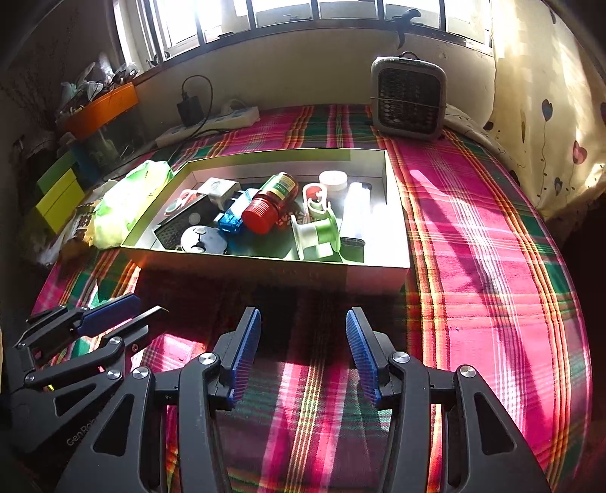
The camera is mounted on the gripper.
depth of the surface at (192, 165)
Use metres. about 0.264m
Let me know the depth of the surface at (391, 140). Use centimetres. about 29.7cm
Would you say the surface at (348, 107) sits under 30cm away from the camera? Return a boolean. false
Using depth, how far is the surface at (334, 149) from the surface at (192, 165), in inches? about 7.1in
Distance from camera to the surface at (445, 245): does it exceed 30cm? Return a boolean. false
